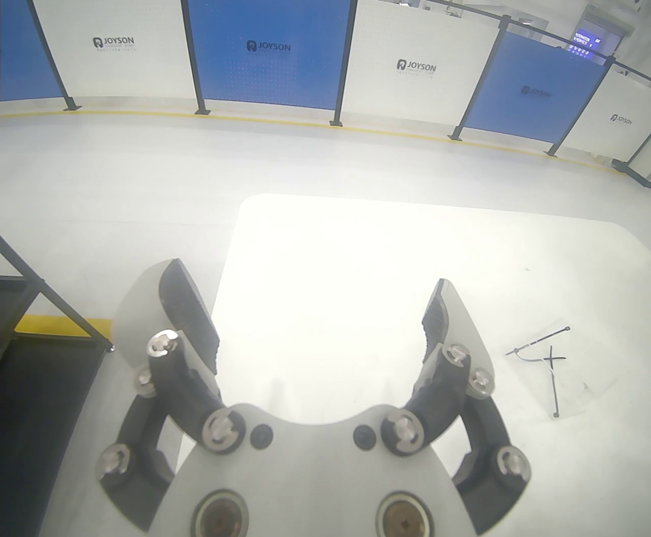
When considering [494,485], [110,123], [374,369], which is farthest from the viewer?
[110,123]

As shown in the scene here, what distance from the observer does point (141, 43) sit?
2.066 m

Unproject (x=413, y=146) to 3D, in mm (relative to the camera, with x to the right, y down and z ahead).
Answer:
(1034, -1296, 2550)

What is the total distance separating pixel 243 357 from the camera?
27.4 cm

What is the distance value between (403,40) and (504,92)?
129.4 cm

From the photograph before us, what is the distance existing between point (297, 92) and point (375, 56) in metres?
0.830

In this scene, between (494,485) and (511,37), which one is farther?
(511,37)

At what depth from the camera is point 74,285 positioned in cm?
111.4

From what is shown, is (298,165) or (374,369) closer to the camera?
(374,369)

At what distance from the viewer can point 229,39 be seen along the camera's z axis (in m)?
2.114

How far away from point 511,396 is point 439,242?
0.267 m

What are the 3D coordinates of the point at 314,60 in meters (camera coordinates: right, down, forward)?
(-0.019, -2.006, 2.274)

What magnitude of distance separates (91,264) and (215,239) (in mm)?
626

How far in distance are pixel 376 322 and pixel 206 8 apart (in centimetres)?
300.6

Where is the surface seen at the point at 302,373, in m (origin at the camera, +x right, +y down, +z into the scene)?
(-0.016, 0.117, 0.268)

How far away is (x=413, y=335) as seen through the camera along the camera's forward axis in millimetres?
315

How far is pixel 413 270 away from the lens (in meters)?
0.394

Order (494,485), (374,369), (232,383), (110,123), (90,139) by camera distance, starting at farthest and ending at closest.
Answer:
(110,123), (90,139), (374,369), (232,383), (494,485)

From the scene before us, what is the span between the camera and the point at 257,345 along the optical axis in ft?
0.936

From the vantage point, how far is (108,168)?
174.2 cm

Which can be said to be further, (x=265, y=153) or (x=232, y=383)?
(x=265, y=153)

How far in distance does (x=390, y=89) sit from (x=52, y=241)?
3093 millimetres

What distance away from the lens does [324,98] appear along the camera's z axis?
2537mm
